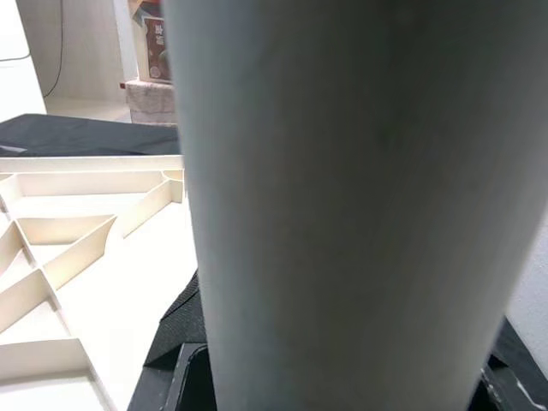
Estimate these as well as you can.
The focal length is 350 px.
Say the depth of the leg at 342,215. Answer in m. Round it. approx. 0.04 m
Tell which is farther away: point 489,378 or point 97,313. point 97,313
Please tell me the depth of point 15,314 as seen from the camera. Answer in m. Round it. approx. 0.26 m
